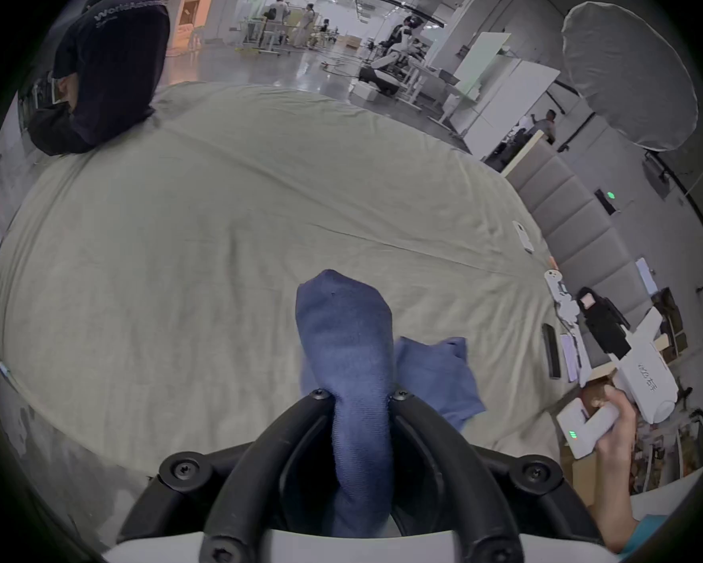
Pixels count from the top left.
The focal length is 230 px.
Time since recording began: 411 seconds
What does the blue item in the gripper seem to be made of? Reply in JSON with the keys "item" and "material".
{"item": "blue item in the gripper", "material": "fabric"}
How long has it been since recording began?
It has been 411 seconds since recording began.
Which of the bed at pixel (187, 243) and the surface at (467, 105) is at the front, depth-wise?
The bed at pixel (187, 243)
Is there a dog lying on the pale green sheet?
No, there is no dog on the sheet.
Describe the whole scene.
A black gripper holds a piece of blue fabric above a wide surface covered with a pale green sheet. A person in a dark top sits at the far left edge, and a hand at the right holds a white device. Behind them is a large indoor workspace with desks, equipment and a few other people.
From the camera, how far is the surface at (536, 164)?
82.3 centimetres
